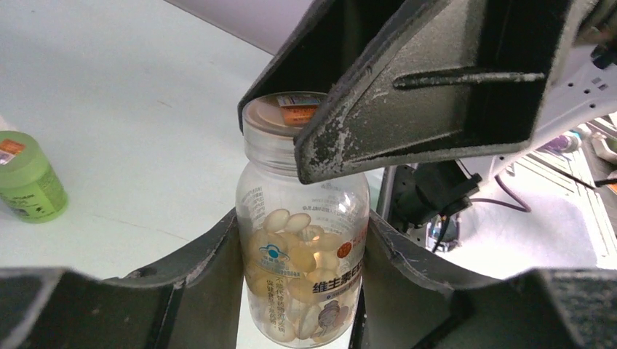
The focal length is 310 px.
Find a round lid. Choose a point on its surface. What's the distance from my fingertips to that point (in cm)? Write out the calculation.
Where the fingertips would meet: at (307, 215), depth ≈ 14.9 cm
Round lid: at (24, 163), depth ≈ 28.5 cm
Ahead = object depth - fingertip depth = 28.5 - 14.9 = 13.6 cm
Right of the fingertips ≈ -26.2 cm
Down from the fingertips ≈ -3.0 cm
Straight-line distance = √(ahead² + right² + down²) = √(13.6² + (-26.2)² + (-3.0)²) = 29.7 cm
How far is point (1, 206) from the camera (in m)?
0.349
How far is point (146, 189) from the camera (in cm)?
41.6
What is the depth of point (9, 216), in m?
0.347
